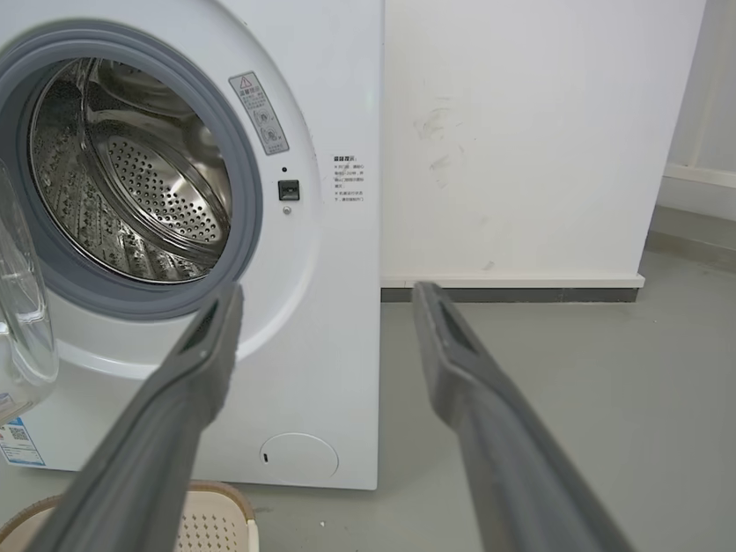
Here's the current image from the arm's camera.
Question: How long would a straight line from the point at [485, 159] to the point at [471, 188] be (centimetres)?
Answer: 7.3 centimetres

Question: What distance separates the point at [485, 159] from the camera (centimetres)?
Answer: 103.7 centimetres

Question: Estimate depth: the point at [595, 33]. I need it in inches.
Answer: 36.5 inches

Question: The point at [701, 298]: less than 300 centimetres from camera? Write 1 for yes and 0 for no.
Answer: 1

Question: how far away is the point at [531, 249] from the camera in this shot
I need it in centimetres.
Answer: 113.6 centimetres

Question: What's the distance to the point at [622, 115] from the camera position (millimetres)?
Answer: 1002 millimetres

